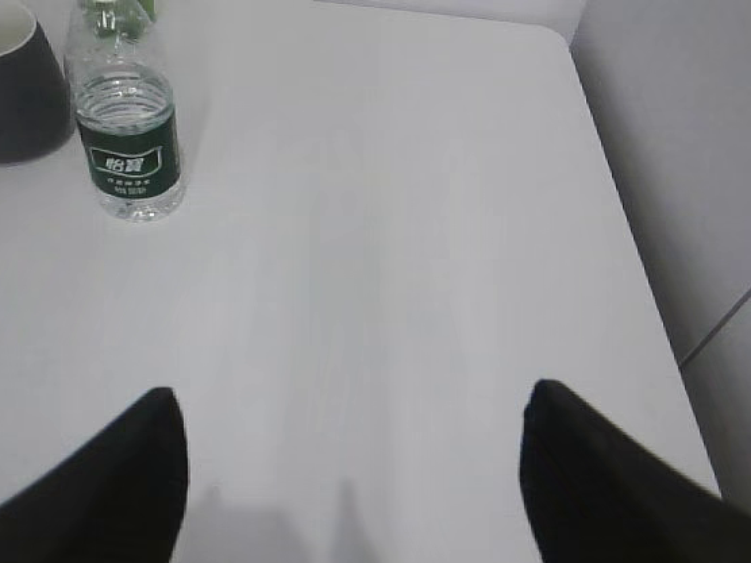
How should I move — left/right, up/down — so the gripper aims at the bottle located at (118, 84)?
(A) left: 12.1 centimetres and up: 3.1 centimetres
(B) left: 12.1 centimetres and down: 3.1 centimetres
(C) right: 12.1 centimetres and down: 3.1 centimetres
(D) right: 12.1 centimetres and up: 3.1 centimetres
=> A
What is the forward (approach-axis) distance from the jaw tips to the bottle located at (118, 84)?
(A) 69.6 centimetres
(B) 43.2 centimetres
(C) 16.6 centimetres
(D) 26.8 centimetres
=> D
